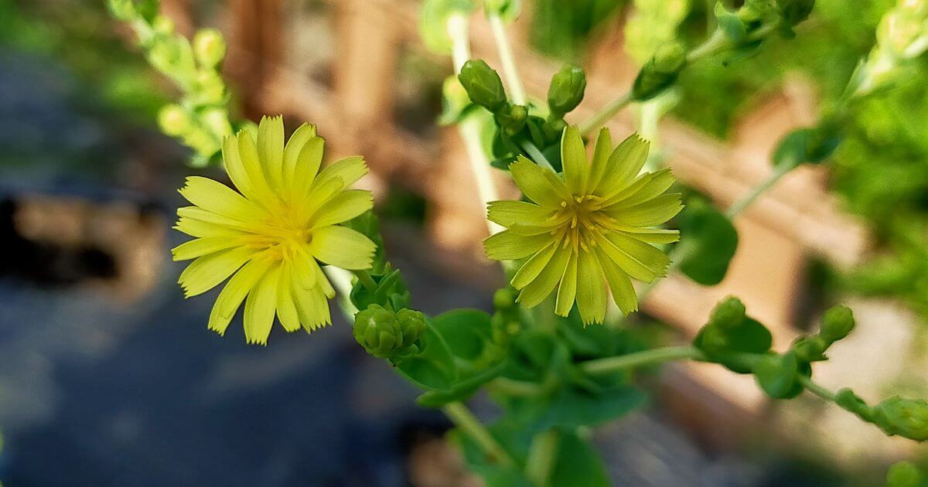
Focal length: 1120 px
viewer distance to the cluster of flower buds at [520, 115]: 6.9 centimeters.
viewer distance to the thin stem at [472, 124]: 9.0 centimeters.
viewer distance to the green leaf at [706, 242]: 8.6 centimeters.
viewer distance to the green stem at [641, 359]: 8.0 centimeters.
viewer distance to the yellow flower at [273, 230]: 6.7 centimeters.
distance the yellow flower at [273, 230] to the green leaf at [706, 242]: 3.6 centimeters.
